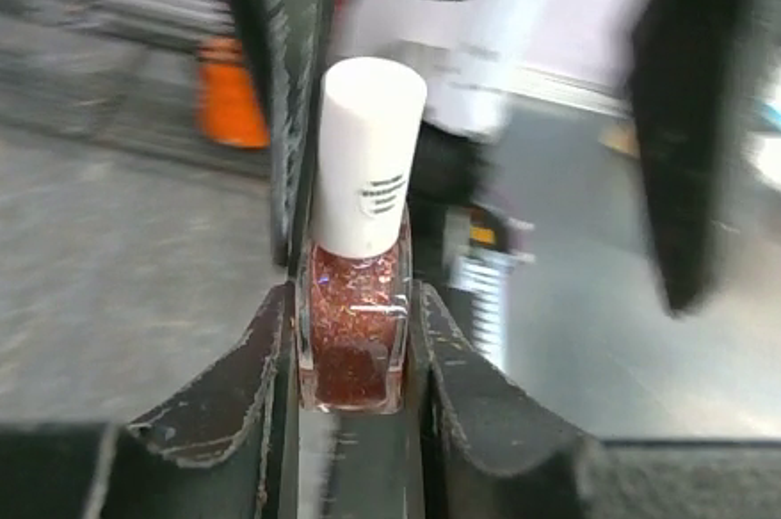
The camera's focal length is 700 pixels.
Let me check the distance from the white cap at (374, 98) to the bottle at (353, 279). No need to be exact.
0.03 metres.
